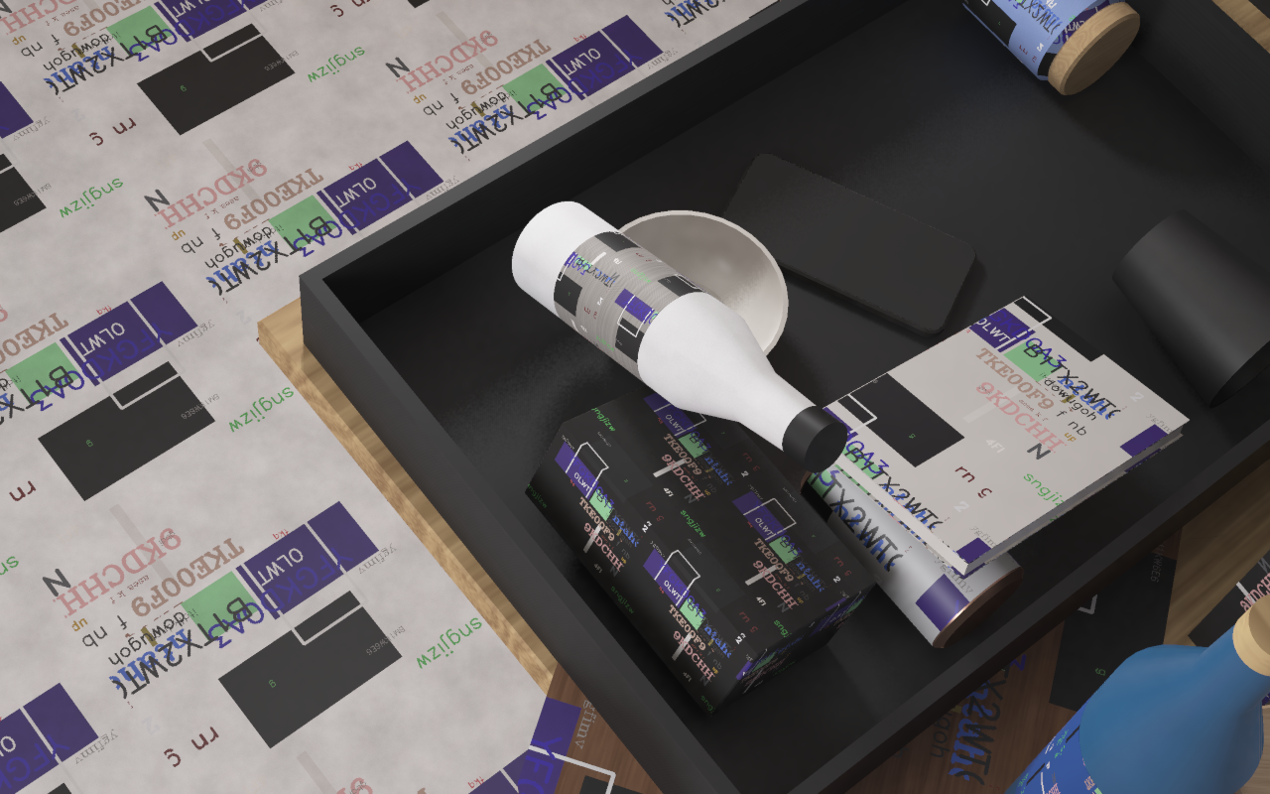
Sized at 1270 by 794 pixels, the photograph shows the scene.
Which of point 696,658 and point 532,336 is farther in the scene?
point 532,336

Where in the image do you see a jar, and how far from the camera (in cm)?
[1061, 36], 125.8 cm

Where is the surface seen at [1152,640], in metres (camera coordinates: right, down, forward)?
(0.298, 0.140, 1.126)

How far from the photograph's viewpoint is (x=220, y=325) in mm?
2233

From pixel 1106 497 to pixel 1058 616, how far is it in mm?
107

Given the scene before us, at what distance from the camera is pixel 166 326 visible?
2.224 meters

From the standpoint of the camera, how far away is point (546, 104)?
243.6 cm

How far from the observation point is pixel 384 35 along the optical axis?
2459 millimetres

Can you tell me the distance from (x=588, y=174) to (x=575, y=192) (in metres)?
0.015

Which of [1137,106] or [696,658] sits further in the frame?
[1137,106]

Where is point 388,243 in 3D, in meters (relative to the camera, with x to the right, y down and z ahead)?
(-0.140, -0.087, 1.113)

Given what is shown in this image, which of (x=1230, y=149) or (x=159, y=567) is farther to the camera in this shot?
(x=159, y=567)

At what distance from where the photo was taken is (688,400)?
1.036m

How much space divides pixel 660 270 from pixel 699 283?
0.137 meters

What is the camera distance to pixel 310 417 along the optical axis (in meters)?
2.189

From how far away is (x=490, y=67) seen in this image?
2453mm

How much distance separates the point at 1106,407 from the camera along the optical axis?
110.6 cm

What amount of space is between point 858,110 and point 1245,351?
30.2cm
